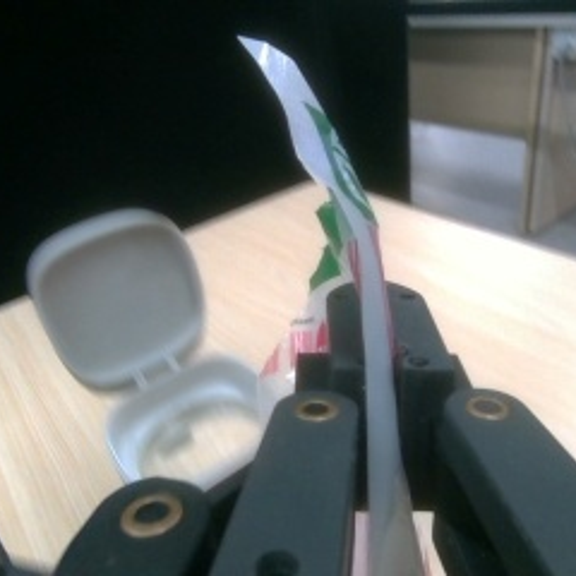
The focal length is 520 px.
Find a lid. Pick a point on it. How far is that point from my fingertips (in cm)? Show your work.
Where the fingertips would meet: at (361, 318), depth ≈ 11.2 cm
Lid: at (114, 284), depth ≈ 23.7 cm
Ahead = object depth - fingertip depth = 23.7 - 11.2 = 12.5 cm
Right of the fingertips ≈ -10.3 cm
Down from the fingertips ≈ -0.8 cm
Distance = √(ahead² + right² + down²) = √(12.5² + (-10.3)² + (-0.8)²) = 16.2 cm
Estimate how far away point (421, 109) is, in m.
1.981
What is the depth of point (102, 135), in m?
0.770
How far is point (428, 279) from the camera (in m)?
0.503
